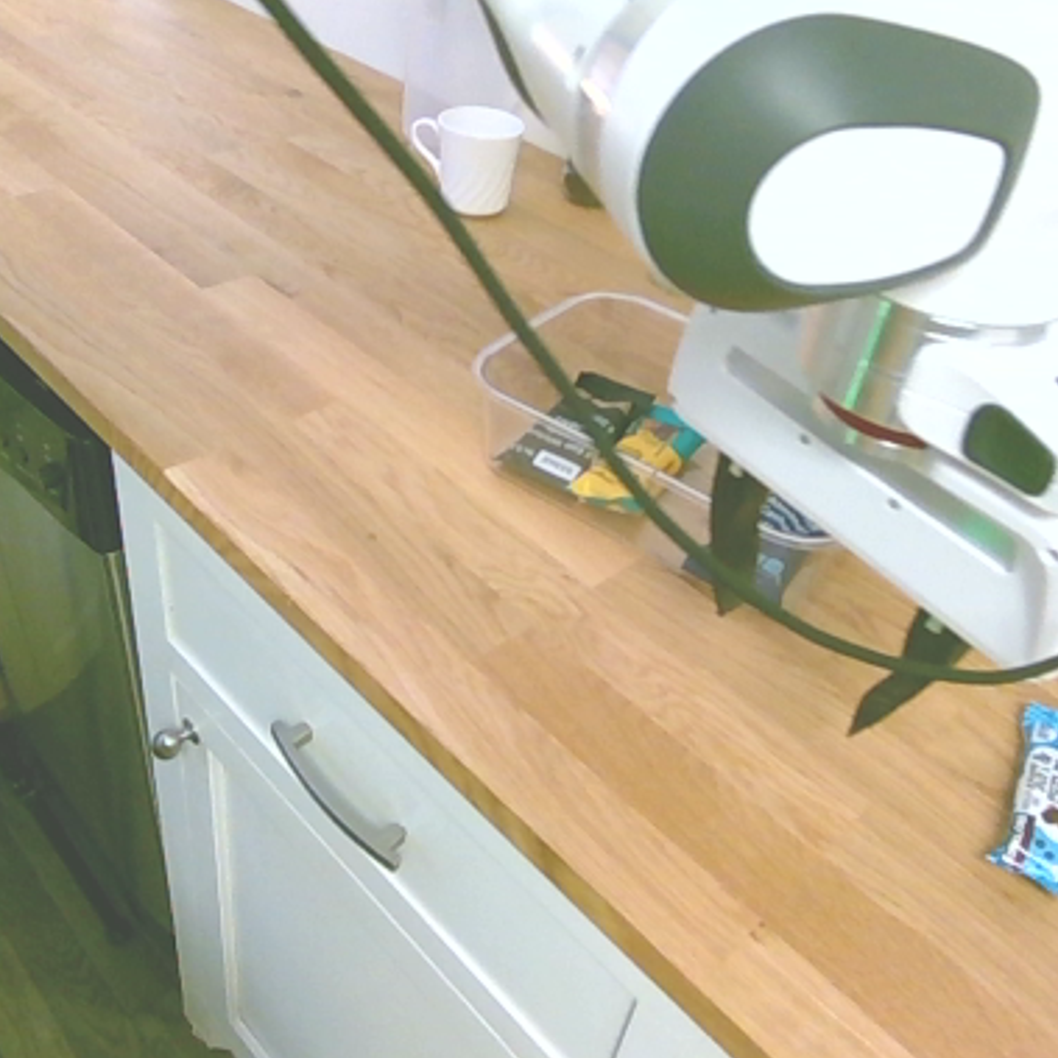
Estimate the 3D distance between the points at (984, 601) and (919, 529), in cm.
3.4
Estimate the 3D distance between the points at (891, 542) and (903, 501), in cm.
2.0
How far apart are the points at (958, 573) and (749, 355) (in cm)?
11.9
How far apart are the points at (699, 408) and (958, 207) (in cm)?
20.4
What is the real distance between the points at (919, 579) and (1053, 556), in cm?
6.2
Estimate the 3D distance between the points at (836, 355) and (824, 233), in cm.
10.1
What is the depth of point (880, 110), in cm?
26.4
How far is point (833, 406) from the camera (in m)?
0.405
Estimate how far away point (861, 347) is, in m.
0.367
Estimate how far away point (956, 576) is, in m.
0.401
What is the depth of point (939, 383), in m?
0.353
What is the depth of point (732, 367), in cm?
46.2
